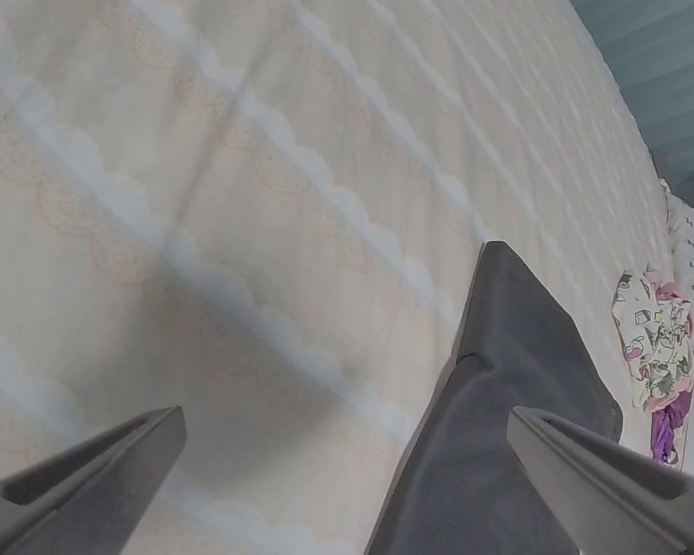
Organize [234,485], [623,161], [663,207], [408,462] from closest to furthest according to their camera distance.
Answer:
[234,485], [408,462], [623,161], [663,207]

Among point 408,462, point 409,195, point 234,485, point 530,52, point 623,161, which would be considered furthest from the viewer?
point 623,161

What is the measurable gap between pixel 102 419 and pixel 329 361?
0.099 meters

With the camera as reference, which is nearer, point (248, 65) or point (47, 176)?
point (47, 176)

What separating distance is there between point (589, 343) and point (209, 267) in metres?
0.420

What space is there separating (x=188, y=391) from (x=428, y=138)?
0.210 meters

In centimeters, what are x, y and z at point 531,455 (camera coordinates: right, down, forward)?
(4.7, 4.6, 7.9)

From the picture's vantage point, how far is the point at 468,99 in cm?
27.1

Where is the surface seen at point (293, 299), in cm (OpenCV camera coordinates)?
(-2.4, 1.0, 15.9)

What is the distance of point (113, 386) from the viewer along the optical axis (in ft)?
0.367

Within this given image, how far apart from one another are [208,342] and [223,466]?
0.052 meters

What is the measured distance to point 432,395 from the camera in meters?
0.204

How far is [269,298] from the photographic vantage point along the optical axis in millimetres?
152

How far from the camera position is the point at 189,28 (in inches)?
5.41

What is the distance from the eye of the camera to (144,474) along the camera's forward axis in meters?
0.072

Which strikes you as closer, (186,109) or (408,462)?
(186,109)

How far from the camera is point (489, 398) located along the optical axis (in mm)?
218

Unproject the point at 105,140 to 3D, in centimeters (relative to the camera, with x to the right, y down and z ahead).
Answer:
(-9.6, -5.2, 11.6)

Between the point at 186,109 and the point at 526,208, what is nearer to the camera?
the point at 186,109

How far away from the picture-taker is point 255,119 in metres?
0.156

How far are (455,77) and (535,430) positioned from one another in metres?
0.283

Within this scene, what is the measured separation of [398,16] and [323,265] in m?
0.213

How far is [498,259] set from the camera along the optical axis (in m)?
0.238
